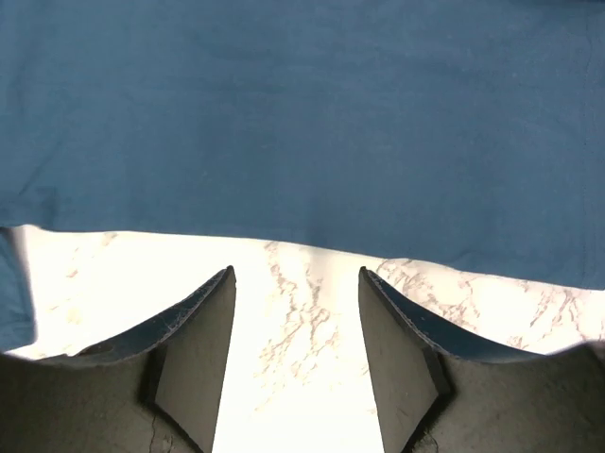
> quick check: the cloth at (429, 131) left or right of the tool tip
Should be right.
> camera to the cloth at (429, 131) distance pls
The depth is 263mm.
